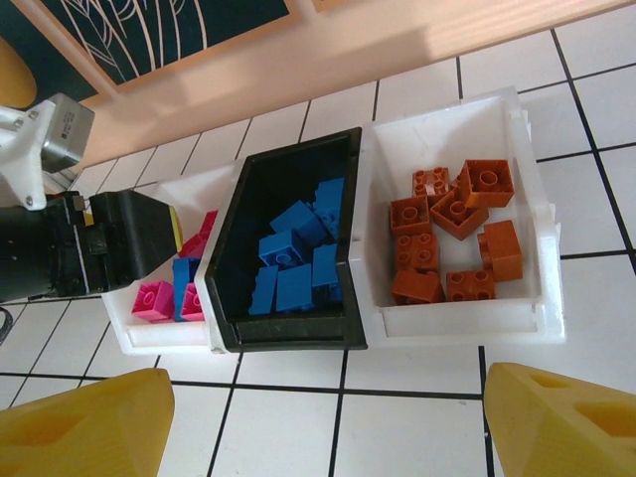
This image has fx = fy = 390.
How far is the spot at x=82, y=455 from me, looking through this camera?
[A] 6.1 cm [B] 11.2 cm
A

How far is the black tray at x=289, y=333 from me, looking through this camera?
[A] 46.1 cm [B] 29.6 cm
B

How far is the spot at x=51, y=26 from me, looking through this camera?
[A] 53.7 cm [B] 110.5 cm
A

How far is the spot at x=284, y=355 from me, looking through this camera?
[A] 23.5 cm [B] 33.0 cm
B

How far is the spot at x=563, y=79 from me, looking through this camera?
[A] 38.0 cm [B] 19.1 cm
A

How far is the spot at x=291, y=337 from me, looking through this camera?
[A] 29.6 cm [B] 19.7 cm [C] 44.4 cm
A

